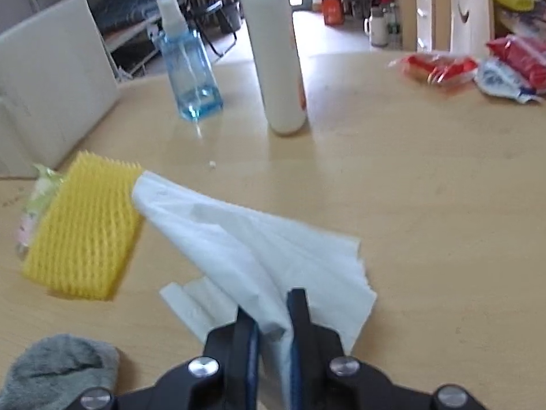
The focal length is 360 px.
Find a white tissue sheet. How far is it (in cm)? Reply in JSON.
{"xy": [250, 256], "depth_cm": 12.0}
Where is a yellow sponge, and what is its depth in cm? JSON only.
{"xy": [86, 234], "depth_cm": 22.4}
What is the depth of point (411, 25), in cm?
203.8
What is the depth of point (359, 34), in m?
2.51
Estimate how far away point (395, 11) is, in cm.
214.8
